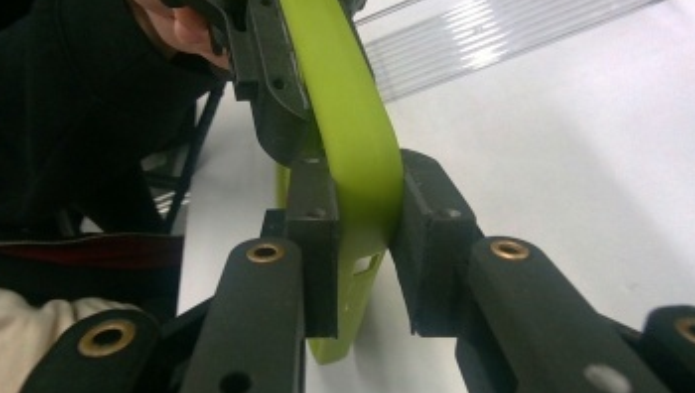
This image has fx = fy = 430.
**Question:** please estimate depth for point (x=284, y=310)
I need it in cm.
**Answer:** 6.0cm

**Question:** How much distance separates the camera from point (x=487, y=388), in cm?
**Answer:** 7.0cm

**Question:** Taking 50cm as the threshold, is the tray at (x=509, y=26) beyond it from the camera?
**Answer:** No

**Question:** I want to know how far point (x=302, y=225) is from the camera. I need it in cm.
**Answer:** 7.6cm

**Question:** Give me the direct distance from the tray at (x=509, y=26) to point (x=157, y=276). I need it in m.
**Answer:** 0.370m

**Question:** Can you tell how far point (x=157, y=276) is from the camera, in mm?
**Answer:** 389mm

